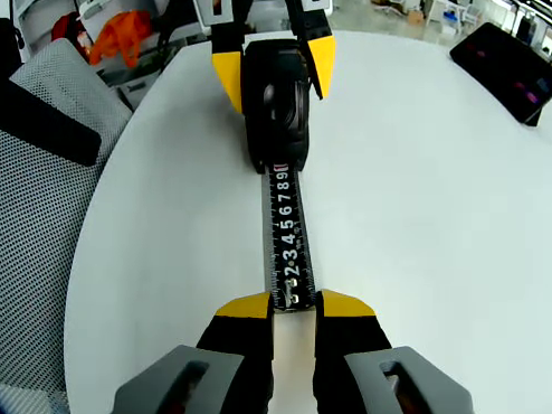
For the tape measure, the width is 21mm.
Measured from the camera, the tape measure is 130mm away.
